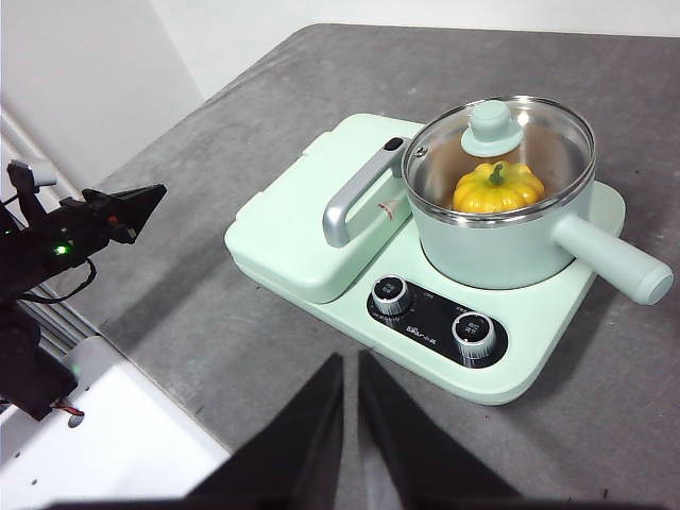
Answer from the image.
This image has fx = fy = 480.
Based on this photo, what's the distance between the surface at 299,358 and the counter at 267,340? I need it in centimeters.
4.9
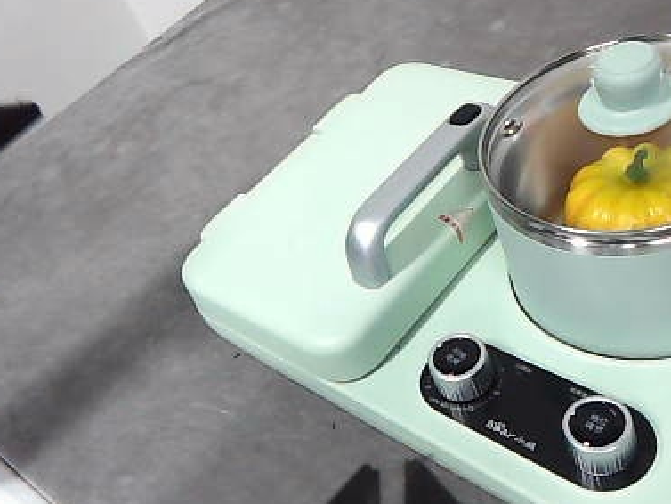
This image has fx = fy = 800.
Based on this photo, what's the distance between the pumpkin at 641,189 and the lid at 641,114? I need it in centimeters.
6.1
